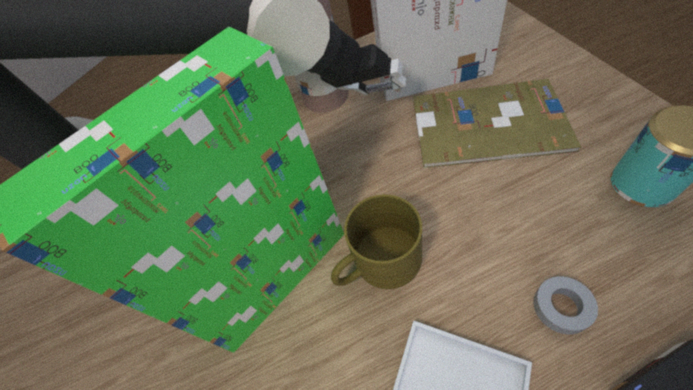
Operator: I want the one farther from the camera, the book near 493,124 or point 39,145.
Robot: book near 493,124
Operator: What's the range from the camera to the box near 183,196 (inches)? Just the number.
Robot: 10.8
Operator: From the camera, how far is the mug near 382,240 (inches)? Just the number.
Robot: 19.5
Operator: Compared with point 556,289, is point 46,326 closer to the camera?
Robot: Nope
